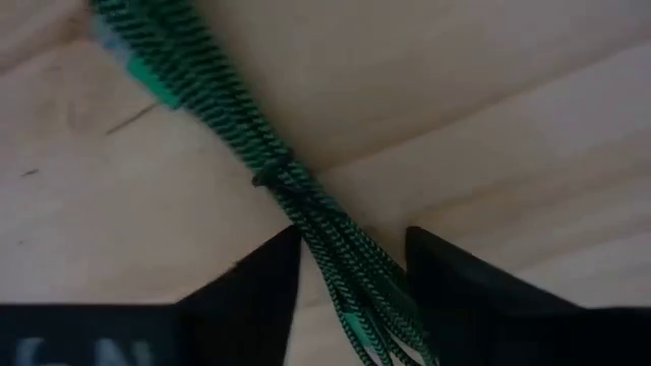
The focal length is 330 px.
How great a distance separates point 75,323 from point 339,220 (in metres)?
0.07

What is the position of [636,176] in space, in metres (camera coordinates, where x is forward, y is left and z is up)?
(0.093, -0.088, 0.003)

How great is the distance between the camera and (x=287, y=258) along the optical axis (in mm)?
83

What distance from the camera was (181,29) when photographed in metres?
0.08

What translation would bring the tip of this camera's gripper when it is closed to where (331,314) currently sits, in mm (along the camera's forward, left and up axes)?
(10, 9, -28)

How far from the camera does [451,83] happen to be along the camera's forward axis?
8.7 centimetres

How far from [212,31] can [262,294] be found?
6.8 centimetres

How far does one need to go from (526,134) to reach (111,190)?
12.8 centimetres

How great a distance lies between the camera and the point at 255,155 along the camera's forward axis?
92 mm

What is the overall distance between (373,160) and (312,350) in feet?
0.27

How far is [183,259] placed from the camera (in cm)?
11.7

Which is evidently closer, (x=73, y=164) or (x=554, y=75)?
(x=554, y=75)

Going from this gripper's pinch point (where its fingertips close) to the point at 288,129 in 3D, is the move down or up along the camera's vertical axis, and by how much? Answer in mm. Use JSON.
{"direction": "up", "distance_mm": 35}

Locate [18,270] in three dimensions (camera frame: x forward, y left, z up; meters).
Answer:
(0.125, 0.118, -0.033)

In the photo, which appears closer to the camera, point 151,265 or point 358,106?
point 358,106

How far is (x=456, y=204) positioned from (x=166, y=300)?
111mm

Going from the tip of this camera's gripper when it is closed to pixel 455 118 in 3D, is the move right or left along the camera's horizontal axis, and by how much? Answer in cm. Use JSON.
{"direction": "right", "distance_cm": 2.5}

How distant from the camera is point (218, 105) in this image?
0.09m

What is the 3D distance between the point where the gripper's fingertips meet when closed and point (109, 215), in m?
0.09

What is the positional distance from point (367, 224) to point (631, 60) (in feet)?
0.26

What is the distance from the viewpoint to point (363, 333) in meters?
0.12

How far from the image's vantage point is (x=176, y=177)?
0.334 ft

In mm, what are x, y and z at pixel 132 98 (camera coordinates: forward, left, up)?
(92, 55, 25)

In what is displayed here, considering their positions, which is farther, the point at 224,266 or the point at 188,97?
the point at 224,266

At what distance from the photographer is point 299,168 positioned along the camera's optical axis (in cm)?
9.6
